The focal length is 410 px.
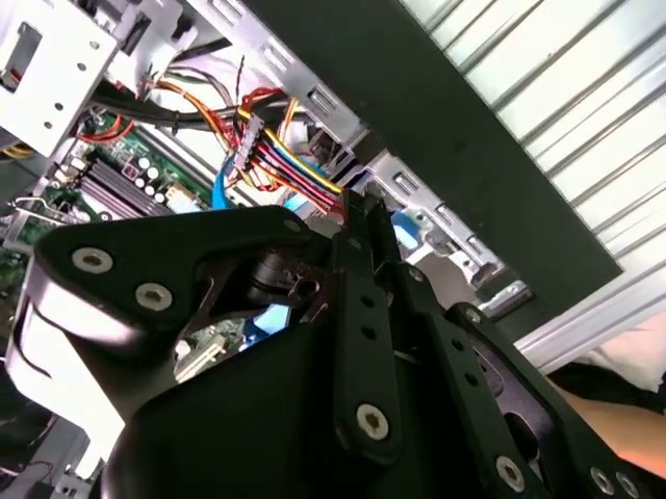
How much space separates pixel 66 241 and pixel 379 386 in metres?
0.06

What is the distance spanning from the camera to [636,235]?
375 millimetres

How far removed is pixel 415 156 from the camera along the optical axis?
160mm

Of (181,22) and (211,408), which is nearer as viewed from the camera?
(211,408)

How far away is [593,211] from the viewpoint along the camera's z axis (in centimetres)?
36.5

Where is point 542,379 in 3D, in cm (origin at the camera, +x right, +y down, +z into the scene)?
(5.4, 3.4, 10.4)

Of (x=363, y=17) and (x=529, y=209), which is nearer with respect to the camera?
(x=363, y=17)

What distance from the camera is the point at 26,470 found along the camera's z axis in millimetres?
325

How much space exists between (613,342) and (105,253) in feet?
3.03

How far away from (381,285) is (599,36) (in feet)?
0.95

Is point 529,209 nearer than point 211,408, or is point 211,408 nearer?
point 211,408

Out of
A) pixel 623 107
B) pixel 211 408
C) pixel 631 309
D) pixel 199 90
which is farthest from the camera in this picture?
pixel 631 309

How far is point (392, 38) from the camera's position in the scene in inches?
5.43

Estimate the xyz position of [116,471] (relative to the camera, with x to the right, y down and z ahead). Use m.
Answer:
(-0.027, 0.028, 0.052)

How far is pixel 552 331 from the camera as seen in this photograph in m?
0.43

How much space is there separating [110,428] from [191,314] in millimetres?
22

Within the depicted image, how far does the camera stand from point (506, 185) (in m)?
0.17

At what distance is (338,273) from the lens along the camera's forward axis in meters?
0.10

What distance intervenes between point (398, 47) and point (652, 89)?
0.941 ft

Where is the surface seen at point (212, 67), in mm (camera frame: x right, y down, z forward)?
(-87, -132, 299)

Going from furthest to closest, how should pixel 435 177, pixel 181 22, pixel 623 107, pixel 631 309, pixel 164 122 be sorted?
1. pixel 631 309
2. pixel 623 107
3. pixel 164 122
4. pixel 181 22
5. pixel 435 177

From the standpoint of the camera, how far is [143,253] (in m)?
0.08

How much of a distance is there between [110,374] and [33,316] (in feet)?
0.06
